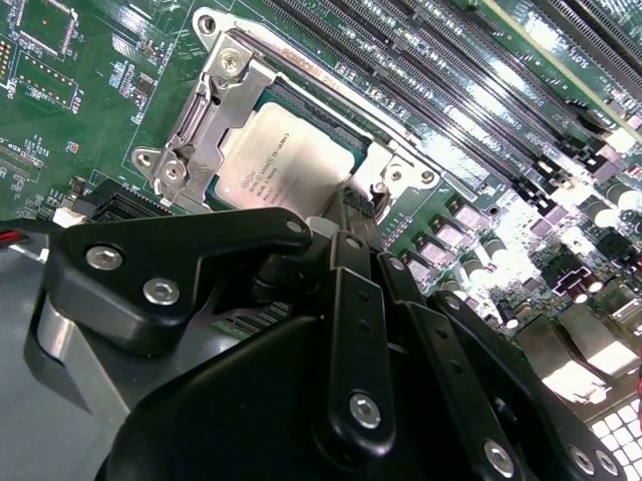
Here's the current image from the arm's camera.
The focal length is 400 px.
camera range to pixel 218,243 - 9.1 centimetres.
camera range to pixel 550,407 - 8.8 centimetres.
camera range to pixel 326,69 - 13.2 centimetres.
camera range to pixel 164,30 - 13.0 centimetres.
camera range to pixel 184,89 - 13.9 centimetres.
